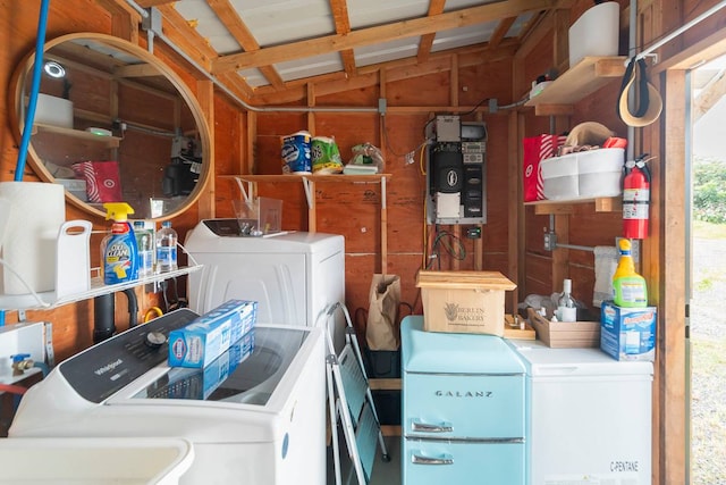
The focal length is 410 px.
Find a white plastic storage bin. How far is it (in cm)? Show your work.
Position in the image: (583, 174)
Edges: (542, 182), (622, 168)
Size in pixels = √((622 − 542)² + (182 − 168)²) = 81 px
Real size ≈ 32.5 cm
Depth = focal length × real size ÷ size in pixels = 410 × 32.5 ÷ 81 = 164.5 cm
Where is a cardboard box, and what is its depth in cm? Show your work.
Position in the image: (463, 301)
Edges: (421, 298), (503, 304)
Size in pixels = √((503 − 421)² + (304 − 298)²) = 82 px
Real size ≈ 37.4 cm
Depth = focal length × real size ÷ size in pixels = 410 × 37.4 ÷ 82 = 187.0 cm
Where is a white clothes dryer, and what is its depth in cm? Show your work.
Position in the image: (269, 274)
Edges: (185, 249), (344, 292)
Size in pixels = √((344 − 185)² + (292 − 249)²) = 165 px
Real size ≈ 73.0 cm
Depth = focal length × real size ÷ size in pixels = 410 × 73.0 ÷ 165 = 181.4 cm
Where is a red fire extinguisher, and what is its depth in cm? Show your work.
Position in the image: (635, 198)
Edges: (635, 239), (638, 157)
Size in pixels = √((638 − 635)² + (239 − 157)²) = 82 px
Real size ≈ 31.8 cm
Depth = focal length × real size ÷ size in pixels = 410 × 31.8 ÷ 82 = 159.0 cm
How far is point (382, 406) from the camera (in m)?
2.446
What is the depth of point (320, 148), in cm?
245.0
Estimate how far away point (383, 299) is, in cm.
243.1
